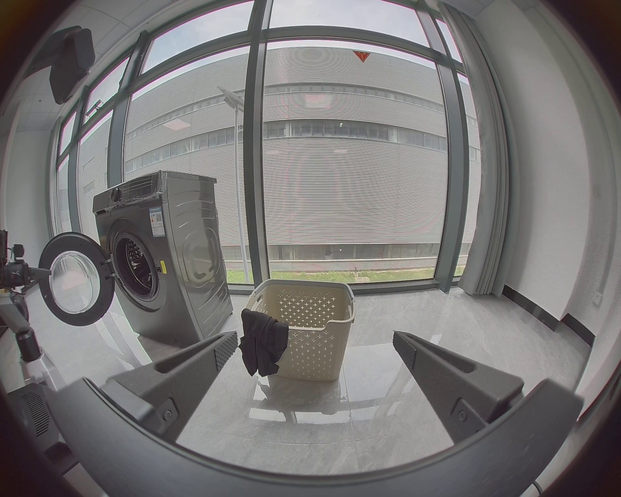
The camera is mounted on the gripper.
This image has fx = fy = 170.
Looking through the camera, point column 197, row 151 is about 979mm away.
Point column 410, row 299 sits 1121mm from the camera.
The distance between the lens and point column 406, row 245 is 1208mm.
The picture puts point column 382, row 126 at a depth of 941mm.
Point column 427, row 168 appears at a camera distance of 1027mm.
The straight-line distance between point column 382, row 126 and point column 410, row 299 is 1262mm.
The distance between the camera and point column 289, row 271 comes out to 1257mm.
